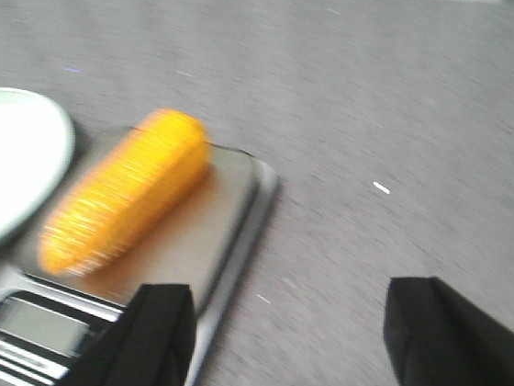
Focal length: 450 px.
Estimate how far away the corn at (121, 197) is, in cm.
28.6
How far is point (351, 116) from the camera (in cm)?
42.9
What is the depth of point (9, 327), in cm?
29.8
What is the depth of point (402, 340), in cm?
9.4
